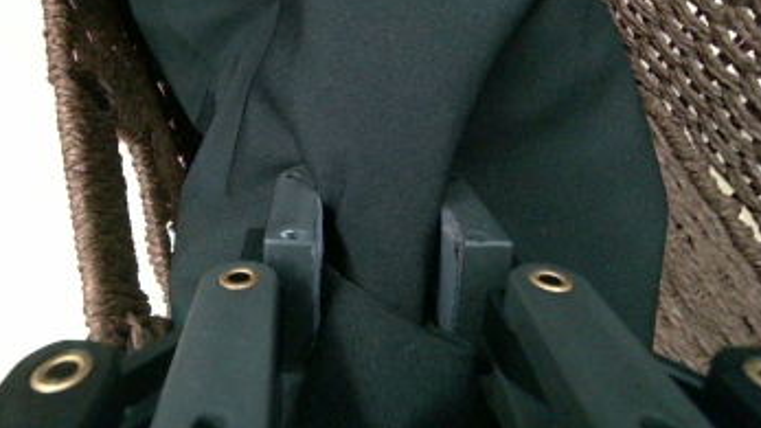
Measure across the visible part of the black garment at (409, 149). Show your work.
True size ~ 13.0 cm
Endpoints: (188, 184), (641, 114)
Size in the image = sqrt((641 - 188)**2 + (184 - 114)**2) = 458 px
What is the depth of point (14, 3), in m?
0.35
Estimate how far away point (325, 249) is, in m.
0.09
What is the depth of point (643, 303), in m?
0.11
